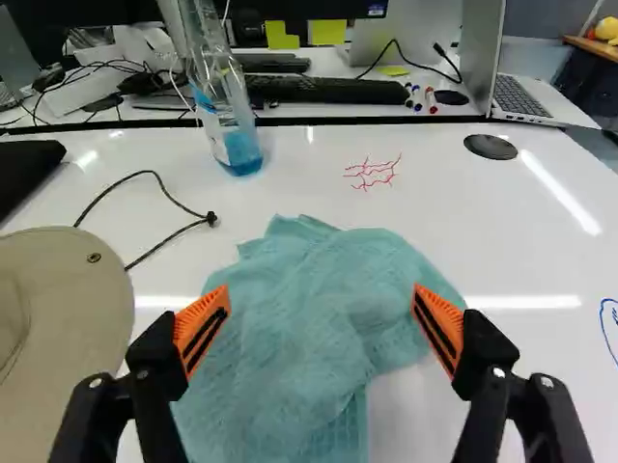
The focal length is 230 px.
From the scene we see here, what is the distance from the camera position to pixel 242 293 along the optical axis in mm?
221

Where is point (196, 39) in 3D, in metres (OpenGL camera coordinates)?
(-0.127, 0.212, -0.238)

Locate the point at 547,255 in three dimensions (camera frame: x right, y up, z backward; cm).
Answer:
(26.9, -1.7, -26.6)

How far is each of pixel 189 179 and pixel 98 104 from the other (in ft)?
1.20

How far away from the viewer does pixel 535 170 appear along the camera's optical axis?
37.5 cm

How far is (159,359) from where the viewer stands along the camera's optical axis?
0.359 ft

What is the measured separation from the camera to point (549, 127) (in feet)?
1.54

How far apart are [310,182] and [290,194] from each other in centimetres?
4.0

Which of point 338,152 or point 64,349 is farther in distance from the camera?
point 338,152

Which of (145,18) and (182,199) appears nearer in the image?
(182,199)

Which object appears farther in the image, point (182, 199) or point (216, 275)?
point (182, 199)

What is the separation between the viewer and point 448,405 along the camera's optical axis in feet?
0.57

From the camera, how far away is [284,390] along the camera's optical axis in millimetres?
151

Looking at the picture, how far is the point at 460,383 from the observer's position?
11.9 centimetres

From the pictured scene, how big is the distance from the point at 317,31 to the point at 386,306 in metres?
0.62

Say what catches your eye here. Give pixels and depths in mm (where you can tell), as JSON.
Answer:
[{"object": "bench", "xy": [502, 232], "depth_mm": 289}, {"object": "rumpled green towel", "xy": [309, 352]}]

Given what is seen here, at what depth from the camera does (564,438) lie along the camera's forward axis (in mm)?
78

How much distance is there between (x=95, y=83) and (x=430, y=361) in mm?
785
